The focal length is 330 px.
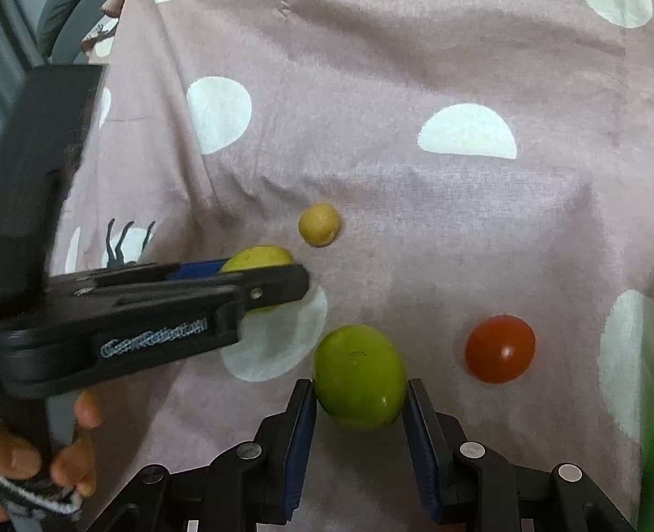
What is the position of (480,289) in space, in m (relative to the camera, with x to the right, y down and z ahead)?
(0.073, 0.010, 0.146)

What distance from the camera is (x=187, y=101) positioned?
24.2 cm

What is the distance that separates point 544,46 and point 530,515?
0.25m

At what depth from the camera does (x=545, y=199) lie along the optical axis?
143mm

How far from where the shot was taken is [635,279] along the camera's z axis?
3.50 inches

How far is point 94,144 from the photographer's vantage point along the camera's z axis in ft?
0.89

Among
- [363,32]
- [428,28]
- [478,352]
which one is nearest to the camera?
[478,352]

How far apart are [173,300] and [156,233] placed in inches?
6.98

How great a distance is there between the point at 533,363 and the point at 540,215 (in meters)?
0.08

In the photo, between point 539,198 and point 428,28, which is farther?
point 428,28

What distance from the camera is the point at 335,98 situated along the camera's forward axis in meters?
0.23

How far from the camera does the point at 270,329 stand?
0.18 meters

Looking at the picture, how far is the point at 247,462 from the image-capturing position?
0.230ft

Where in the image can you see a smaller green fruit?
(360, 375)

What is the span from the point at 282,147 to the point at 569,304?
20.4 cm

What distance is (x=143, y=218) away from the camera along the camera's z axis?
0.840ft

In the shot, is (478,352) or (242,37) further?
(242,37)

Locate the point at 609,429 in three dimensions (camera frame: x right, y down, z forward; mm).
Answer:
(86, 48, 65)
